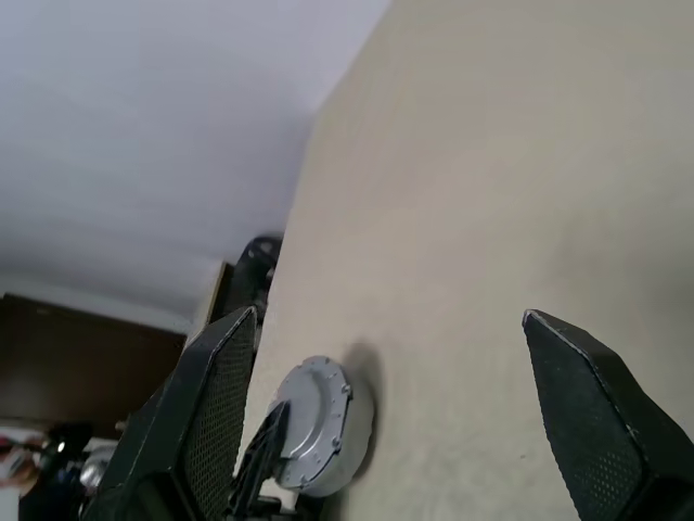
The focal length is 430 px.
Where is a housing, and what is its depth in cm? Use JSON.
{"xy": [323, 422], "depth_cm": 27.8}
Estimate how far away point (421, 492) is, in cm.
22.3
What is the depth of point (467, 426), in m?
0.207
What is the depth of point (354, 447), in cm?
27.2
